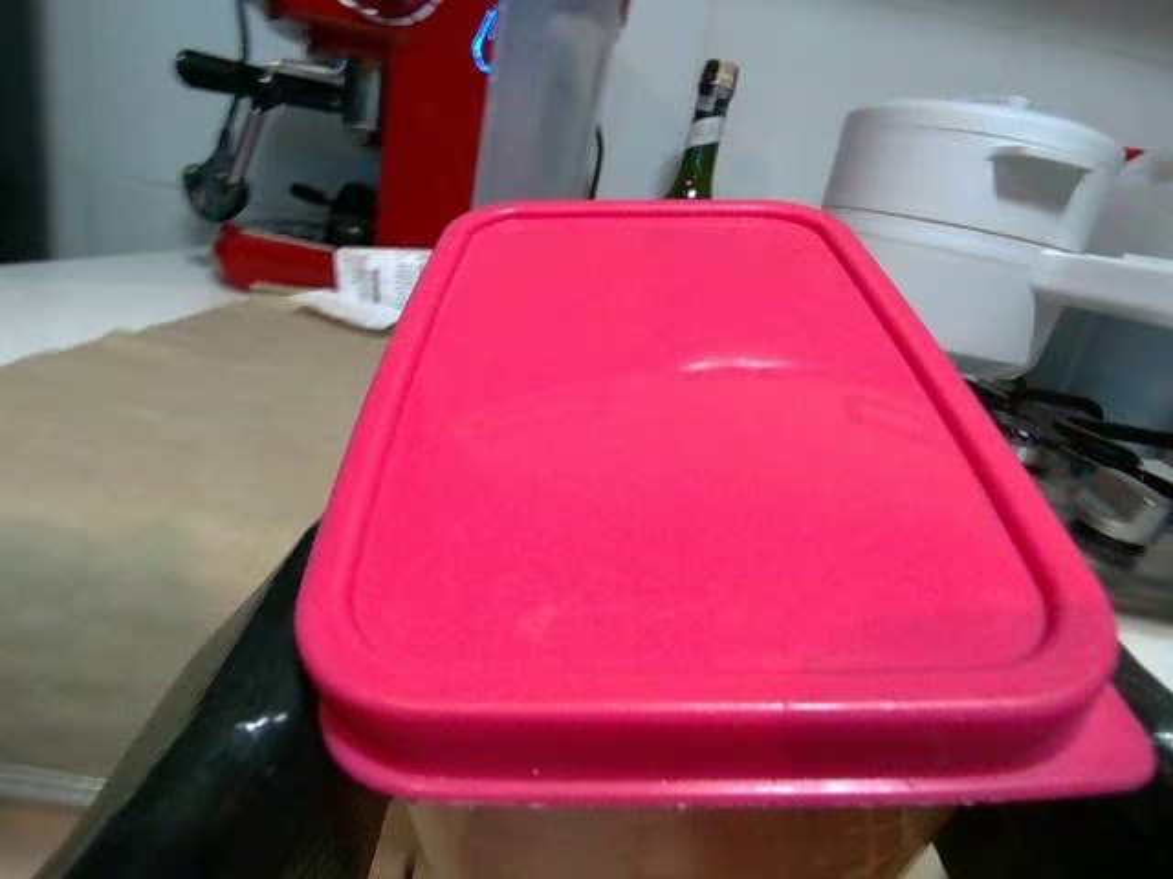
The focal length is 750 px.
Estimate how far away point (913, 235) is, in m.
0.502
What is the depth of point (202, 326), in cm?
39.3
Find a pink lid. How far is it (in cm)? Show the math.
Pixel: (708, 477)
Edge pixels: (327, 505), (1049, 505)
Size in the image = 1049 - 327 = 722 px
Physical size ≈ 6.1 cm
Depth = focal length · physical size / size in the image = 750 · 6.1 / 722 = 6.3 cm
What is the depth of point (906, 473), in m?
0.065
